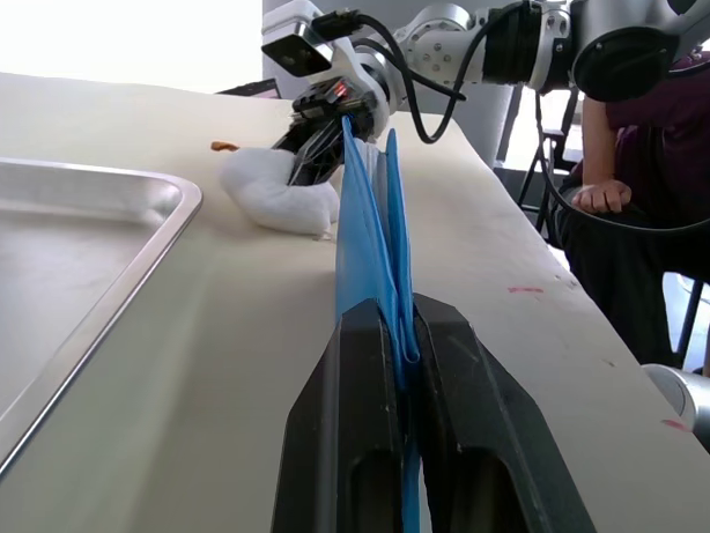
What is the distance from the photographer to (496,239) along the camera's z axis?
0.31m

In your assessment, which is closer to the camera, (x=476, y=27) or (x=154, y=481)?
(x=154, y=481)

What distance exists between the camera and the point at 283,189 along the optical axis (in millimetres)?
282

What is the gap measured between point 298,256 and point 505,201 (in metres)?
0.19

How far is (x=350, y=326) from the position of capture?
7.6 cm

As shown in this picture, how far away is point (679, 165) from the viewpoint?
0.89 meters

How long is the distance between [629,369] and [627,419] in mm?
33

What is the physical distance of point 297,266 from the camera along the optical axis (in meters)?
0.25

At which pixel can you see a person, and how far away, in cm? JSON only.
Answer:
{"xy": [644, 162], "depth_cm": 94.5}

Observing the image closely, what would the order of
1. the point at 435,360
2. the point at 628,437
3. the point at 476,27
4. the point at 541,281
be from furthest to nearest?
the point at 476,27
the point at 541,281
the point at 628,437
the point at 435,360

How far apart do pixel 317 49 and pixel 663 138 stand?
89.7 cm

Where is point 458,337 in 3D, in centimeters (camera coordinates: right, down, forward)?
(1.7, 1.1, 7.3)

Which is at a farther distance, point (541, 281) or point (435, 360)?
point (541, 281)

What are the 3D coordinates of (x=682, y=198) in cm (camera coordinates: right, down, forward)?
(65.5, -13.6, 90.7)

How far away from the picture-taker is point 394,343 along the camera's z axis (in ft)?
0.24

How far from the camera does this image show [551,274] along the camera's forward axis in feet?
0.90

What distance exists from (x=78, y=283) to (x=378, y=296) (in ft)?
0.65

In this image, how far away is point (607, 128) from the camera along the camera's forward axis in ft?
3.13
